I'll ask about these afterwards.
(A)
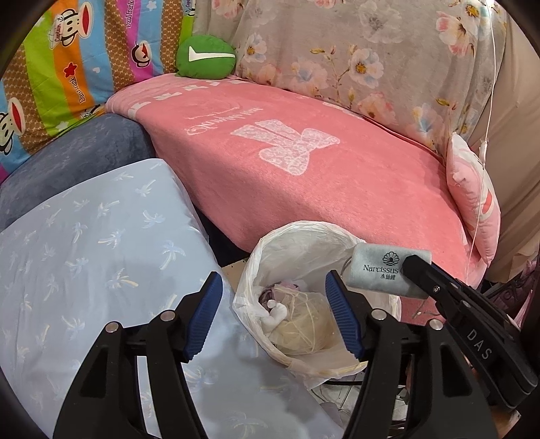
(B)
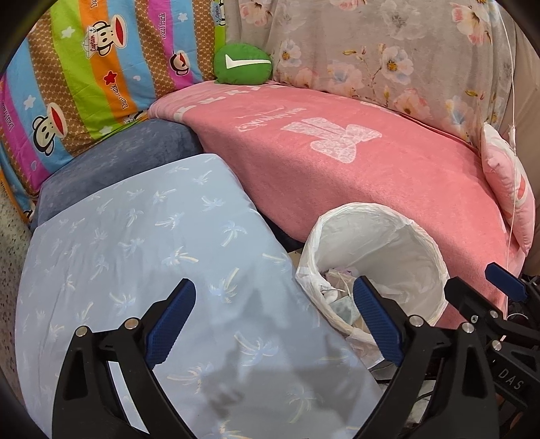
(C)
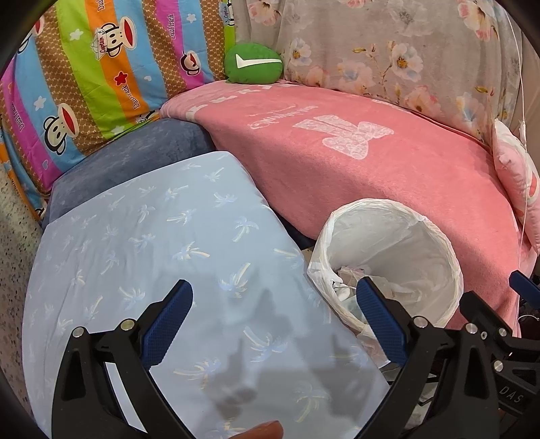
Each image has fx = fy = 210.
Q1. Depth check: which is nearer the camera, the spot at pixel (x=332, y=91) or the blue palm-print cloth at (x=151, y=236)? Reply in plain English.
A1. Of the spot at pixel (x=332, y=91) and the blue palm-print cloth at (x=151, y=236), the camera is closer to the blue palm-print cloth at (x=151, y=236).

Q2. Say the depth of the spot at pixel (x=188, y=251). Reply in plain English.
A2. The estimated depth of the spot at pixel (x=188, y=251) from the camera is 29.4 cm.

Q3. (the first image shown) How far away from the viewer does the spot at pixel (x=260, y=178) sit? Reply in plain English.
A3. By my estimate, the spot at pixel (x=260, y=178) is 39.5 cm from the camera.

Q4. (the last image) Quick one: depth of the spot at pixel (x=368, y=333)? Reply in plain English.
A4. The spot at pixel (x=368, y=333) lies at roughly 18.8 cm from the camera.

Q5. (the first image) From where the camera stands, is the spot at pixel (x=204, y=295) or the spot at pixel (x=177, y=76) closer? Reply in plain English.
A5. Measured from the camera, the closer of the spot at pixel (x=204, y=295) and the spot at pixel (x=177, y=76) is the spot at pixel (x=204, y=295).

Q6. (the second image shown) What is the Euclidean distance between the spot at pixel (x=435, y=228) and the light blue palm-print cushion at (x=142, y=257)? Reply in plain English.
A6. In the real scene, the spot at pixel (x=435, y=228) and the light blue palm-print cushion at (x=142, y=257) are separated by 50.6 cm, point to point.

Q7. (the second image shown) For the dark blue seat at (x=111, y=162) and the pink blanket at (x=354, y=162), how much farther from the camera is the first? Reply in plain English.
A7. From the camera, the dark blue seat at (x=111, y=162) is more distant than the pink blanket at (x=354, y=162) by 12.8 cm.

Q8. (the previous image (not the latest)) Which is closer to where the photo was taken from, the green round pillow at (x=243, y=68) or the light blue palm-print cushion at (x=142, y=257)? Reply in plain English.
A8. Comparing the green round pillow at (x=243, y=68) with the light blue palm-print cushion at (x=142, y=257), the nearer to the camera is the light blue palm-print cushion.

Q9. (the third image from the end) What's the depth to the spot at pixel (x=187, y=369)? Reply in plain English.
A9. Along the camera's viewing axis, the spot at pixel (x=187, y=369) is 18.3 cm out.

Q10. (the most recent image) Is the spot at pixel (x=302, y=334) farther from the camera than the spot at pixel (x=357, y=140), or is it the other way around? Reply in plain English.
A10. Measured from the camera, the farther of the spot at pixel (x=302, y=334) and the spot at pixel (x=357, y=140) is the spot at pixel (x=357, y=140).

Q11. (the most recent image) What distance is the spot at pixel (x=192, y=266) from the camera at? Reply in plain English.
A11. The spot at pixel (x=192, y=266) has a depth from the camera of 27.6 cm.

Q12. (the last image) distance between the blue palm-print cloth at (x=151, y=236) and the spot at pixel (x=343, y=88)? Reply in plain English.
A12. Taking depth into account, the blue palm-print cloth at (x=151, y=236) and the spot at pixel (x=343, y=88) are 105.6 cm apart.

